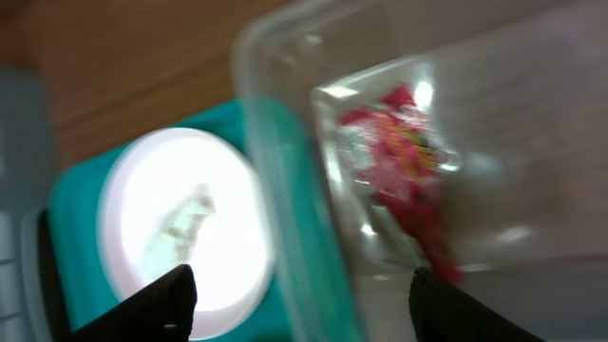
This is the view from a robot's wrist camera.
Which direction in the camera image, left or right, would you advise sending the gripper so it ends up farther from the red-and-silver foil wrapper at (408, 171)?
[A] left [B] right

A

If you covered the half of the photo that does show the red-and-silver foil wrapper at (408, 171), which half would stay visible, left or right?
[A] right [B] left

B

